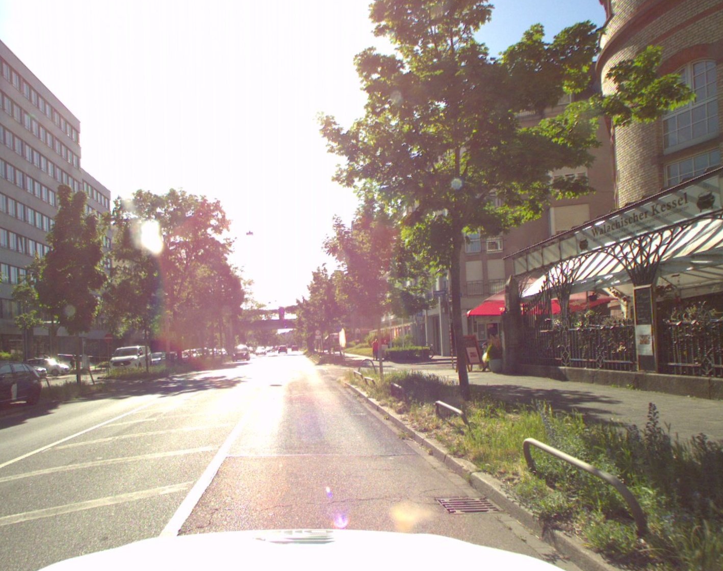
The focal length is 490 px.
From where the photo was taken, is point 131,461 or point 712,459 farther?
point 131,461

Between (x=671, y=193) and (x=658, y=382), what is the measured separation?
135 inches

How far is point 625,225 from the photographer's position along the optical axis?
11283mm

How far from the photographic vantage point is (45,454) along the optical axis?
6772mm

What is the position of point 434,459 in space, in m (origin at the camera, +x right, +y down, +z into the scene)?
(0.94, 2.31, 6.63)

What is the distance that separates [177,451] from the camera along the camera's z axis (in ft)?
22.3

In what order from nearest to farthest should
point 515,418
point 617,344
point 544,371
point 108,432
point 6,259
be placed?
point 515,418 < point 108,432 < point 617,344 < point 544,371 < point 6,259

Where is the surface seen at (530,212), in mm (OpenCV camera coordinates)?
(2966, -1249, 9824)

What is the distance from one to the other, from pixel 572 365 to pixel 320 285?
28.8 meters

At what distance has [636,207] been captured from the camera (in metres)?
11.0

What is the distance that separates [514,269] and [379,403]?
7181 millimetres

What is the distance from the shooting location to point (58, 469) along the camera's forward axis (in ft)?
18.6

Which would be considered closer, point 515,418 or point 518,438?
point 518,438

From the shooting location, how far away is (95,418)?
10685mm

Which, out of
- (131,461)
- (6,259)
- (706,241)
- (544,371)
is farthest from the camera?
(6,259)

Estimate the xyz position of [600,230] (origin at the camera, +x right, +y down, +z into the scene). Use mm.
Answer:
(5123, -1112, 12081)

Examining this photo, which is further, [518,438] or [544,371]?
[544,371]

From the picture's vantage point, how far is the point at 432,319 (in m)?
42.5

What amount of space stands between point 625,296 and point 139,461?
10.4 meters

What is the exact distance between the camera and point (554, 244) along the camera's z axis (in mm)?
14186

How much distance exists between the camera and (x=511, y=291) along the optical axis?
16379 millimetres

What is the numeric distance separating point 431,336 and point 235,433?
3491 cm

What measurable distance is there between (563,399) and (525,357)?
640 centimetres
